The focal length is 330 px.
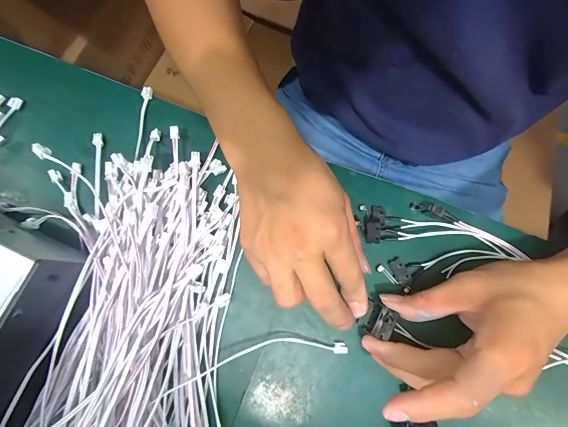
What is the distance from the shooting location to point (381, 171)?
1.589 feet

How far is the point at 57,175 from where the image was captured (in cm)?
26.1

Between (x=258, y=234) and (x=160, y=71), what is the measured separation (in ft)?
2.809

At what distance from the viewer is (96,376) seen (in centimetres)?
21.7

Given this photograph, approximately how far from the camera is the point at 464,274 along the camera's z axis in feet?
0.711

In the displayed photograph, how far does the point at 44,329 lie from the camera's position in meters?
0.209

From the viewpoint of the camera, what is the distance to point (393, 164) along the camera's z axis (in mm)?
477

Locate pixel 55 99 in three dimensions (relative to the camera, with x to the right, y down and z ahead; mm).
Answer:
(-203, -101, 292)

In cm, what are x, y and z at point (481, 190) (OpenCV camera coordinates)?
(28.2, -3.3, 46.9)

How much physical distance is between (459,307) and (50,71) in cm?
37.9

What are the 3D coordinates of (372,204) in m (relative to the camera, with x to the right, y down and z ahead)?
(0.072, -0.007, 0.271)

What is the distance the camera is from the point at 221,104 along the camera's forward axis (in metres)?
0.240

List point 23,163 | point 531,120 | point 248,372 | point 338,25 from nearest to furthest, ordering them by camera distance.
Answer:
point 248,372, point 23,163, point 338,25, point 531,120

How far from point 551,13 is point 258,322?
0.327 meters

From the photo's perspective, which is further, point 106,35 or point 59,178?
point 106,35

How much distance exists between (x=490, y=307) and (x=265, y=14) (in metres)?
0.509

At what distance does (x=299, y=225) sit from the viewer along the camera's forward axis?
0.206m

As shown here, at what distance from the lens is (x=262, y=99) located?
0.771 feet

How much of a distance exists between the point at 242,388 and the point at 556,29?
1.225ft

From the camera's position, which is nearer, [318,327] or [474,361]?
[474,361]

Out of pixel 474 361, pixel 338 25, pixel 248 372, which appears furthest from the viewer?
pixel 338 25

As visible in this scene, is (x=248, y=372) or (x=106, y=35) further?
(x=106, y=35)

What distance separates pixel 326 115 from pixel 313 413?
36.5cm
